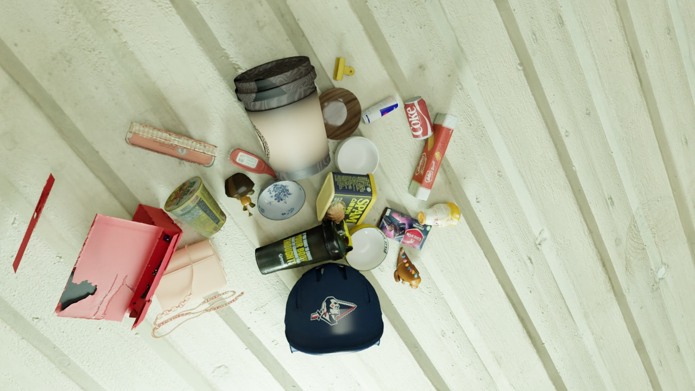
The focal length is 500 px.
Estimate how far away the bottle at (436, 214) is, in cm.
130.5
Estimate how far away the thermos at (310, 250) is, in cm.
116.0
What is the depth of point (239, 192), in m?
1.087
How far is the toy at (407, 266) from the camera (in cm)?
129.8
